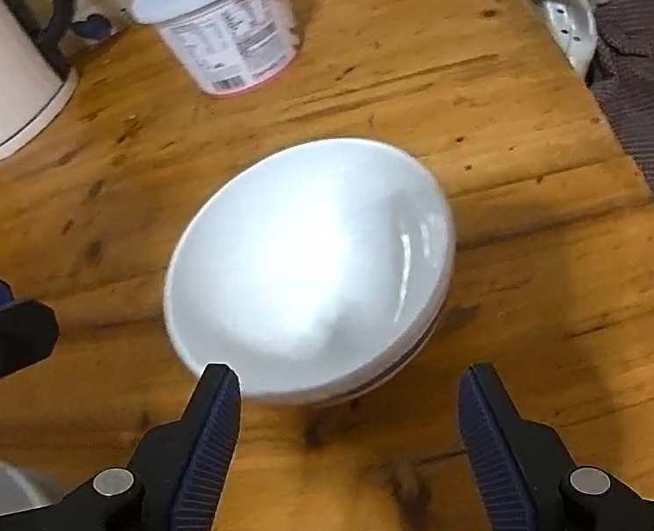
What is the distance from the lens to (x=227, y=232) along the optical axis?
0.738 ft

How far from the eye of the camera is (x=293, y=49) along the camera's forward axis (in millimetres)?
383

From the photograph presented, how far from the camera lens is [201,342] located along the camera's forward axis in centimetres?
19.6

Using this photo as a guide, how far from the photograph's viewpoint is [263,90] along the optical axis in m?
0.378

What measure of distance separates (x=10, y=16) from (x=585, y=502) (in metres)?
0.566

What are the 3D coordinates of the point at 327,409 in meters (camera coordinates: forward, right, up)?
(0.224, 0.000, -0.061)

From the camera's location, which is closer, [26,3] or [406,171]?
[406,171]

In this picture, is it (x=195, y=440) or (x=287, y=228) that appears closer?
(x=195, y=440)

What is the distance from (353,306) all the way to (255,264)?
45 millimetres

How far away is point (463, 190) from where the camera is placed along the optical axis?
265mm

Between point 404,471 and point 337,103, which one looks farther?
point 337,103

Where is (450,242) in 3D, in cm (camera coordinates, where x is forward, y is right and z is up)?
(17.4, 4.0, 0.7)

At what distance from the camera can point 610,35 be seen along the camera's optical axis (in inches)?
20.41

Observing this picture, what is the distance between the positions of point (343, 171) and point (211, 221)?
59 millimetres

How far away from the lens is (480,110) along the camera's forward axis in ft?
0.965

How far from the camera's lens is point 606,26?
0.519 metres

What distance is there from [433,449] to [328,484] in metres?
0.044

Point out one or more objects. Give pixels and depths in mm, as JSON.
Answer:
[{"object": "white bowl", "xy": [310, 269], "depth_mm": 232}]
